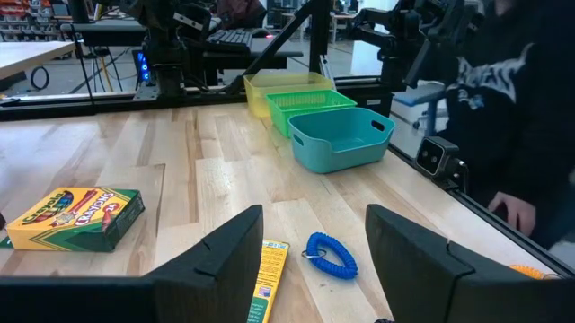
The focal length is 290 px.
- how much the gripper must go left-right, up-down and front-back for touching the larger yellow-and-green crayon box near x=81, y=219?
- 0.219m left / 0.095m down / 0.154m forward.
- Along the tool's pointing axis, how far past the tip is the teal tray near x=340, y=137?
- 0.393m.
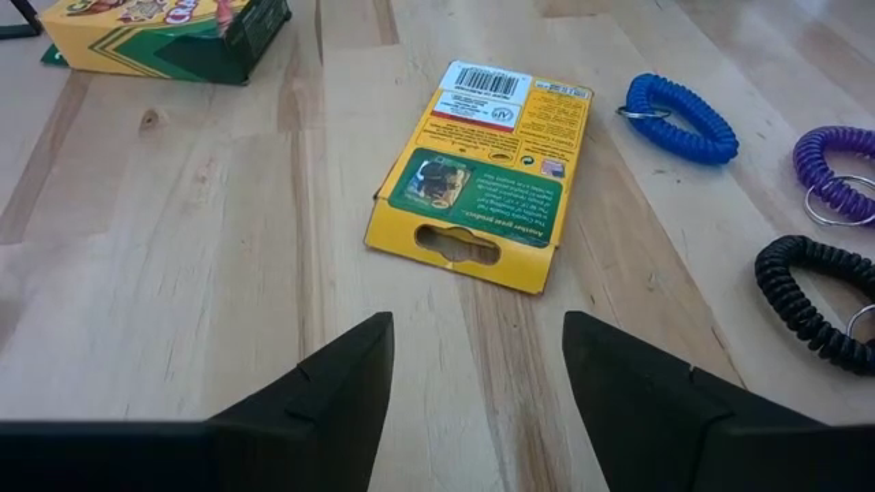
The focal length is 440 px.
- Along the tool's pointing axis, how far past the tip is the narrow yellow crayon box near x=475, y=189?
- 0.074m.
